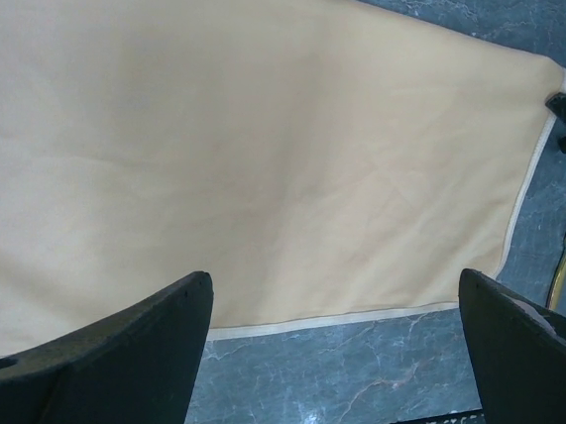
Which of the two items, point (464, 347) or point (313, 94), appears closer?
point (313, 94)

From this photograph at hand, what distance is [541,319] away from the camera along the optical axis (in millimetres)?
89

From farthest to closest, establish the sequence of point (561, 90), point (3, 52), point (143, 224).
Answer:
point (561, 90) > point (143, 224) > point (3, 52)

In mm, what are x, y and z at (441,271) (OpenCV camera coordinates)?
(152, 57, 392)

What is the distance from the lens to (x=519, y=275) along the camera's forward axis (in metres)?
0.45

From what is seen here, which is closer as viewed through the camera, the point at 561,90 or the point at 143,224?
the point at 143,224

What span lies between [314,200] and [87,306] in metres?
0.16

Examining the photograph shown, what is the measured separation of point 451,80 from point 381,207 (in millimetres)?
122

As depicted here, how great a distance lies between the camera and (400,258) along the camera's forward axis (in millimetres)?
368

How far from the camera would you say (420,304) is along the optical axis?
0.39 m

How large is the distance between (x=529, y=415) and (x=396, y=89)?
11.09 inches

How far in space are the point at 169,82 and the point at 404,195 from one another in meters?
0.20

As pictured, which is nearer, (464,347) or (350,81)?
(350,81)

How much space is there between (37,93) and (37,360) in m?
0.20

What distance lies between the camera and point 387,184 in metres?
0.34

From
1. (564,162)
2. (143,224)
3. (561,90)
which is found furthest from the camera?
(564,162)

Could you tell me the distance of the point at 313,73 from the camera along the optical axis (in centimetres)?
29.8

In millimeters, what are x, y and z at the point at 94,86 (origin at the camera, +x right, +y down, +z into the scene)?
(-102, -68, 251)

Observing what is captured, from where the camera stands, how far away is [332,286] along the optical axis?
345 millimetres

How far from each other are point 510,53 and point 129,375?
0.40 metres

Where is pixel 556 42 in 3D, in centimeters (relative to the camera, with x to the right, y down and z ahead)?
(26.6, -16.6, 38.8)

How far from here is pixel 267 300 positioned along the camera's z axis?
12.75 inches

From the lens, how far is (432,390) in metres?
0.43
